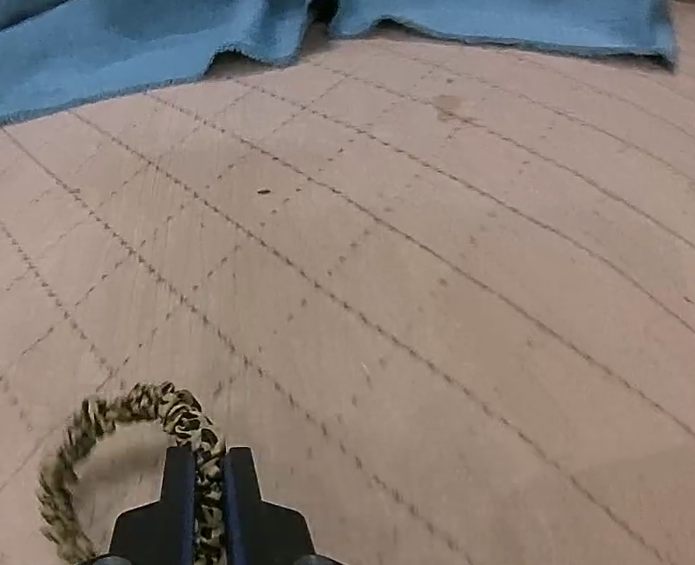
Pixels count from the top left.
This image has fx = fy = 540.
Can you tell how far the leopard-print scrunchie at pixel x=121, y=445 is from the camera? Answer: 0.145 metres
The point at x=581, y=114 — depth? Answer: 0.224 metres
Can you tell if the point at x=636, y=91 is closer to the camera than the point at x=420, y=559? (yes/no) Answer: no
